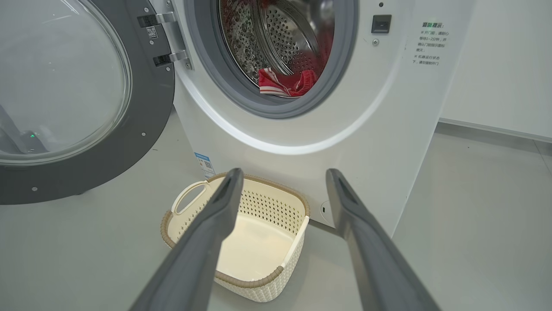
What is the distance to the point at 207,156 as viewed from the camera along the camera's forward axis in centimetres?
60.4

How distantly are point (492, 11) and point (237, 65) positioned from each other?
726 mm

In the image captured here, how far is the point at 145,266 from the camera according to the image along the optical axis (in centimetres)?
51.4

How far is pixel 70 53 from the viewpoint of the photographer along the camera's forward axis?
30.6 centimetres

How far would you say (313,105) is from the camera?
364 millimetres

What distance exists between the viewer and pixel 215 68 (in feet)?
1.421

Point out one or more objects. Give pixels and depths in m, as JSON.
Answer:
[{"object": "white wall", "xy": [496, 65], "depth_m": 0.608}, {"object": "clothes", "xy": [284, 84], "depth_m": 0.489}, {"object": "basket", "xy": [252, 282], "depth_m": 0.356}]

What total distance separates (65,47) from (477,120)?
3.660 ft

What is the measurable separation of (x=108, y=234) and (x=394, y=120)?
768 mm

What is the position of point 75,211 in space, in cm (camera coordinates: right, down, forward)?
(-67.4, 13.6, 68.8)

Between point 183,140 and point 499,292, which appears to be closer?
point 499,292

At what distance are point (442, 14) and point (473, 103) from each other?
700mm

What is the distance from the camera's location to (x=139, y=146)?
0.427 meters

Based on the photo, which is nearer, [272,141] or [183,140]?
[272,141]

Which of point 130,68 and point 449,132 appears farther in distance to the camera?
point 449,132

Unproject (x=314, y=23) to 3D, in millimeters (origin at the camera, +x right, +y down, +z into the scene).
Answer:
(112, -428, 604)

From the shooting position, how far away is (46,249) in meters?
0.573

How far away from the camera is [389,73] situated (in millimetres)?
283
